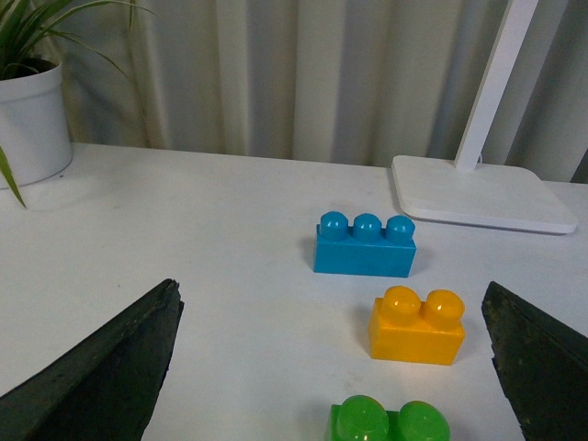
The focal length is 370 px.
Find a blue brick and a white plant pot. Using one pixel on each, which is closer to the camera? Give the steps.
Blue brick: at (365, 244), depth: about 35.0 cm
White plant pot: at (32, 120), depth: about 45.4 cm
Depths: 35.0 < 45.4
Answer: blue brick
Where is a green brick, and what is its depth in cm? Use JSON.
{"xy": [386, 424], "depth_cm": 19.4}
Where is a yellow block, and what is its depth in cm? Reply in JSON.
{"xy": [418, 325], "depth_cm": 26.9}
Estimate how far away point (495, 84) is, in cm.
47.8
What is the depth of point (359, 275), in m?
0.371
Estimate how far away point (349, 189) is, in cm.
52.1
